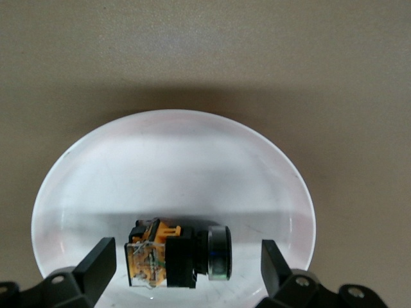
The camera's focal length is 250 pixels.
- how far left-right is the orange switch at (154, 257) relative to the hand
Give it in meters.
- Left: 0.022 meters.
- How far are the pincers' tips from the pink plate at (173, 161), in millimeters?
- 57 millimeters.
